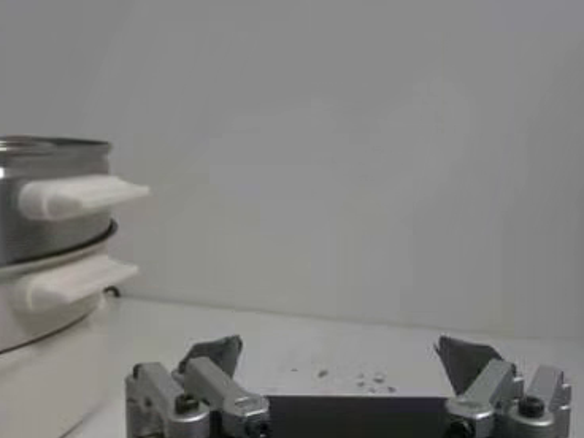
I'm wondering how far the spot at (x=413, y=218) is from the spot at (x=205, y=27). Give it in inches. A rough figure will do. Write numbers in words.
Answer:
fourteen inches
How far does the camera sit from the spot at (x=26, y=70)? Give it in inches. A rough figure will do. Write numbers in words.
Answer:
twenty-eight inches
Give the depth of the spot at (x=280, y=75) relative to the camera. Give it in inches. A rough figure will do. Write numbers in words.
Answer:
twenty-five inches
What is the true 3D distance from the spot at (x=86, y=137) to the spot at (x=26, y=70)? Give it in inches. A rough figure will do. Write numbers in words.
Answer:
five inches
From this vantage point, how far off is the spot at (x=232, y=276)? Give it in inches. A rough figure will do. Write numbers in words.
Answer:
twenty-seven inches
